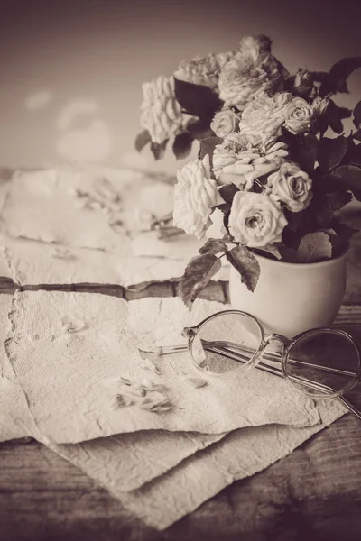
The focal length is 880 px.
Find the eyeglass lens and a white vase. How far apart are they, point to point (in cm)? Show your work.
Eyeglass lens: at (226, 343), depth ≈ 61.8 cm
White vase: at (292, 294), depth ≈ 58.7 cm
Difference in the image plane ≈ 5.6 cm
Depth difference = 61.8 - 58.7 = 3.1 cm
Straight-line distance = sqrt(difference in the image plane^2 + depth difference^2) = sqrt(5.6^2 + 3.1^2) = 6.4 cm
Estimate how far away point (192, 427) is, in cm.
53.8
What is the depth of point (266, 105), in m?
0.559
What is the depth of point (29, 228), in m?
0.763
